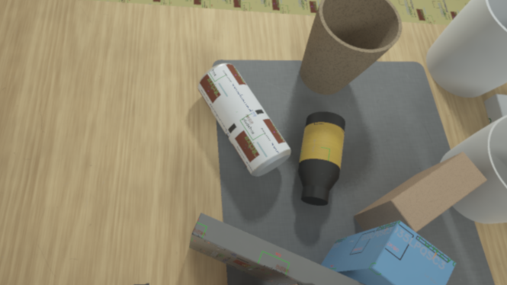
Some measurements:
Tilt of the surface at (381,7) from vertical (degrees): 5
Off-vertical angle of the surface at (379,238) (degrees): 0
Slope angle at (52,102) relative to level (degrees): 0
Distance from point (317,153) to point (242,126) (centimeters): 8.9
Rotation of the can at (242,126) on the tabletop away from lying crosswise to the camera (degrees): 58
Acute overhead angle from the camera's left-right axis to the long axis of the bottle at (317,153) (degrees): 78
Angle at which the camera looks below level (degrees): 64
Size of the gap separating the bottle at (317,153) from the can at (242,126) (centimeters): 1.4
